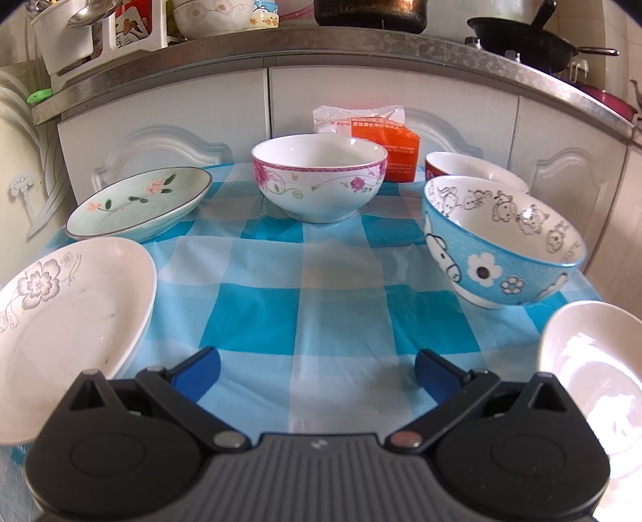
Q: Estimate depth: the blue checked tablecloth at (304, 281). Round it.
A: The blue checked tablecloth at (304, 281) appears at a camera distance of 20 centimetres.
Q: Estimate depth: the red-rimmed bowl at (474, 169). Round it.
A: The red-rimmed bowl at (474, 169) appears at a camera distance of 29 centimetres.
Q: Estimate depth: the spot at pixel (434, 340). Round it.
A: The spot at pixel (434, 340) appears at a camera distance of 16 centimetres.
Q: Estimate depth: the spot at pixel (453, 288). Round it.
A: The spot at pixel (453, 288) appears at a camera distance of 19 centimetres.
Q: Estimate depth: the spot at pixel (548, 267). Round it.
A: The spot at pixel (548, 267) appears at a camera distance of 12 centimetres.
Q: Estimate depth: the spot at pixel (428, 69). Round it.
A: The spot at pixel (428, 69) appears at a camera distance of 32 centimetres.
